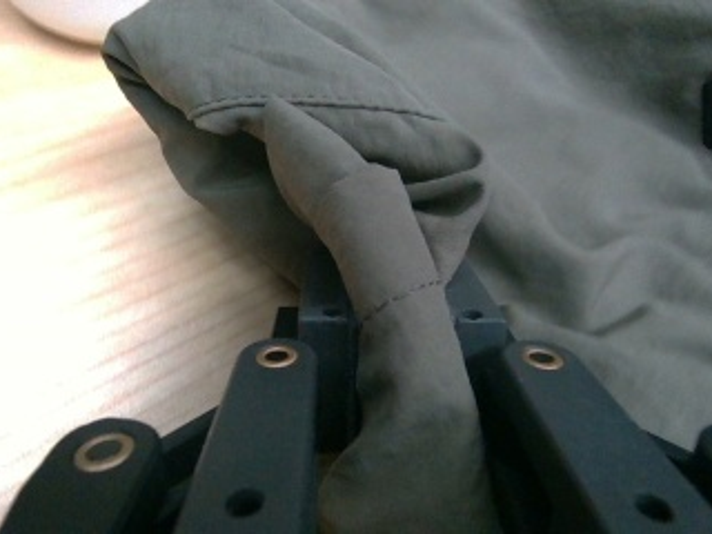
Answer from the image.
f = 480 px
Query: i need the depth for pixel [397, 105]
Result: 9.1 cm.
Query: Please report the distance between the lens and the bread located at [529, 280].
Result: Not in this picture.
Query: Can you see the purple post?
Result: Nope.
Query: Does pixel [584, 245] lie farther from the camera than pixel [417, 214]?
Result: Yep.
